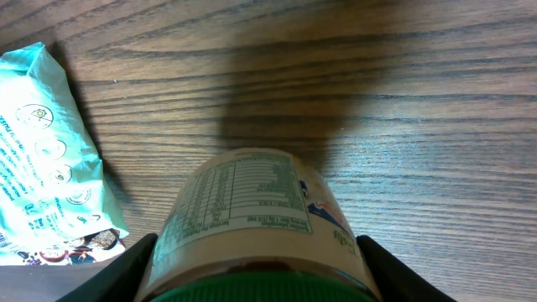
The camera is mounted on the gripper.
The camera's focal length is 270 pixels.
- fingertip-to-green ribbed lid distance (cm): 3.9
